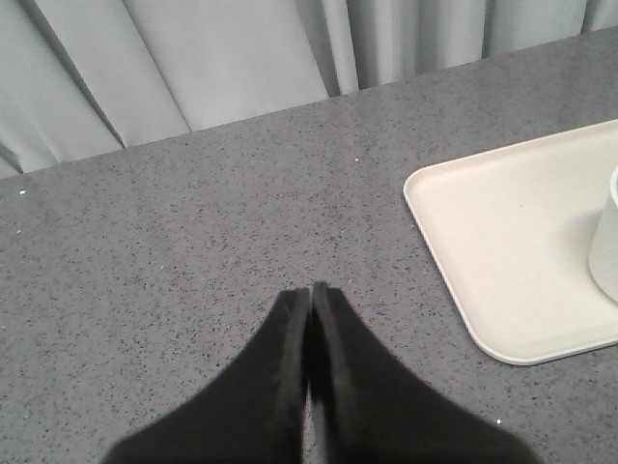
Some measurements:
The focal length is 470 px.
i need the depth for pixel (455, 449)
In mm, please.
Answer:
Looks like 56 millimetres.
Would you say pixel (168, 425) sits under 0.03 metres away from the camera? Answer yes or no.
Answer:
No.
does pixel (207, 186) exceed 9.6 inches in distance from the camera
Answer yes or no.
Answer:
Yes.
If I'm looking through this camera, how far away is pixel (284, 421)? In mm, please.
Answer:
The depth is 63 millimetres.
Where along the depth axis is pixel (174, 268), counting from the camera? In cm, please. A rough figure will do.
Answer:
46 centimetres.
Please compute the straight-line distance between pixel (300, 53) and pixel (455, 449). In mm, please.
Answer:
My estimate is 575 millimetres.
